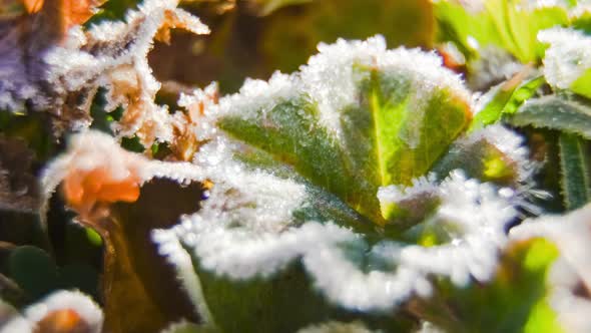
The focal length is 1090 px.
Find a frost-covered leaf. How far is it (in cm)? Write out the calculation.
Position in the image: (353, 118)
Endpoints: (220, 126), (469, 112)
Apparent span = sqrt((469 - 220)^2 + (126 - 112)^2) = 249 px
True span ≈ 3.0 cm
Distance from the camera = focal length * true span / apparent span = 1090 * 3.0 / 249 = 13.1 cm
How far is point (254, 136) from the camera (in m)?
0.132
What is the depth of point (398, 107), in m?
0.131
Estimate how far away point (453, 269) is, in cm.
10.8
